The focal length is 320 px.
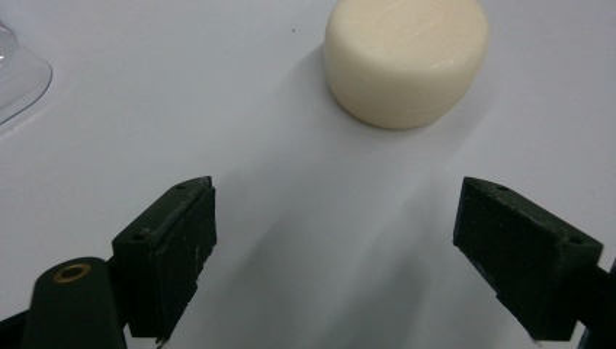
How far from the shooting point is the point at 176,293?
70 millimetres

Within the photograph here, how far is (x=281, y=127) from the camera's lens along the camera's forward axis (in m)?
0.149

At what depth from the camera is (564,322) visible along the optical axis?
0.065 metres

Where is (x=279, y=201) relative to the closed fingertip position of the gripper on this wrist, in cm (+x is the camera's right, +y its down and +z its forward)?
(-2.2, 0.4, 2.0)

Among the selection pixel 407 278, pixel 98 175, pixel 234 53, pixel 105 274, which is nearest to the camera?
pixel 105 274

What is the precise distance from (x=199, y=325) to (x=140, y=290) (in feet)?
0.195

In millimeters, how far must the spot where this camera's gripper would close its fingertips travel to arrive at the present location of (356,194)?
23

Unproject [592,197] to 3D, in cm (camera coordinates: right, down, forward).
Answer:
(11.7, 0.9, 12.9)

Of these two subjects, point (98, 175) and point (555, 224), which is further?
point (98, 175)

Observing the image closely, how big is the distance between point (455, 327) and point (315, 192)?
71 mm

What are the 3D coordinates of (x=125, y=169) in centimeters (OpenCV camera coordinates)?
(-8.3, -0.2, 14.2)

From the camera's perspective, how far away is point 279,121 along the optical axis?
151mm

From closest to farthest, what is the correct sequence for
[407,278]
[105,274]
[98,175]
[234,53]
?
[105,274], [407,278], [98,175], [234,53]

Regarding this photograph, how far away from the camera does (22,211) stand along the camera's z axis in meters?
0.136

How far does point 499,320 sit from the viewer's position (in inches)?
4.35

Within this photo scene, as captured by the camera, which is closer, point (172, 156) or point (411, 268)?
point (411, 268)

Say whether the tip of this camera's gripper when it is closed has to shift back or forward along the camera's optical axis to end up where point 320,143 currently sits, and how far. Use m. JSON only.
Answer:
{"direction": "forward", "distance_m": 0.031}

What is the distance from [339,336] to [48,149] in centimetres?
15.6

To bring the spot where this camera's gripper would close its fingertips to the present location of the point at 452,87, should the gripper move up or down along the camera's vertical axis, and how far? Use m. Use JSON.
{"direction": "up", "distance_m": 0.040}

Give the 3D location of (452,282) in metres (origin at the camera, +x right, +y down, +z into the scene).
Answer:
(0.054, 0.040, 0.117)

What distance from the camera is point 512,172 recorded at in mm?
135

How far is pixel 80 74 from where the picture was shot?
16.8cm

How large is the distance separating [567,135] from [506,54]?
0.173ft

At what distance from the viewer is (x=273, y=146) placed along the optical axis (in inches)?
5.70

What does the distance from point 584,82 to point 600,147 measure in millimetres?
38

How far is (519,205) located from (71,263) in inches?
3.88

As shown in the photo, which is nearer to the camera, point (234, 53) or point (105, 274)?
point (105, 274)
